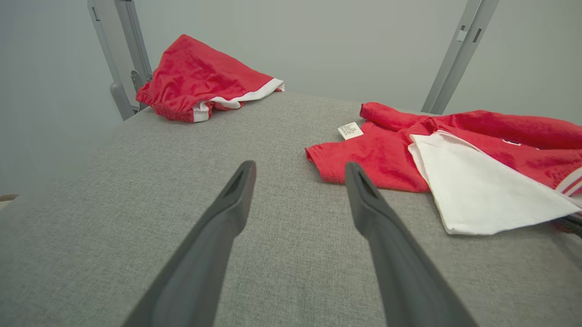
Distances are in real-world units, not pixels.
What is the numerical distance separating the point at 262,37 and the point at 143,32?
0.419 m

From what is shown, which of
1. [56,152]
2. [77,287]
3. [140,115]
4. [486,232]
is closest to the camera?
[77,287]

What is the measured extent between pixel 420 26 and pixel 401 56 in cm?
8.4

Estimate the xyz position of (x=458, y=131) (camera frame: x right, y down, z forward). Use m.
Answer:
(0.227, -0.035, 0.297)

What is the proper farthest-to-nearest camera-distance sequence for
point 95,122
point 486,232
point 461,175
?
1. point 95,122
2. point 461,175
3. point 486,232

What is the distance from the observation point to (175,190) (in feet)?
0.733

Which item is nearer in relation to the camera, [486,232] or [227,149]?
[486,232]

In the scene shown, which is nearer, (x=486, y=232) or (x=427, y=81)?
(x=486, y=232)

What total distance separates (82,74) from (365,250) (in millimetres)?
807

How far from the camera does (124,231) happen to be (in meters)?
0.188

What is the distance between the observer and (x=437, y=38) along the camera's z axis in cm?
59.4

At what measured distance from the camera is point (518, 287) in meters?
0.166

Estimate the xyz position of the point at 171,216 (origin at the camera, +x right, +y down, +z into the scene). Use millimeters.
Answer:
(-109, 55, 201)

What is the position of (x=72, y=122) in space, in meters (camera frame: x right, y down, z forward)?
(-0.597, -0.093, 0.585)

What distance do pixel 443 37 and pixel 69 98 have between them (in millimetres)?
1016

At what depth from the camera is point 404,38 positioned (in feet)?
1.997

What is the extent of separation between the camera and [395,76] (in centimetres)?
67.0

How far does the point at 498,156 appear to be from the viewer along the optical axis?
26.1 centimetres

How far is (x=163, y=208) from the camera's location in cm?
20.7

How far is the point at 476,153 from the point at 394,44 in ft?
1.595

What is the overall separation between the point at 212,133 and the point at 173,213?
0.132 metres

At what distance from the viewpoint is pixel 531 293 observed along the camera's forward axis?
0.163 m

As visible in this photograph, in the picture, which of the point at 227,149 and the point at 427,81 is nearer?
the point at 227,149
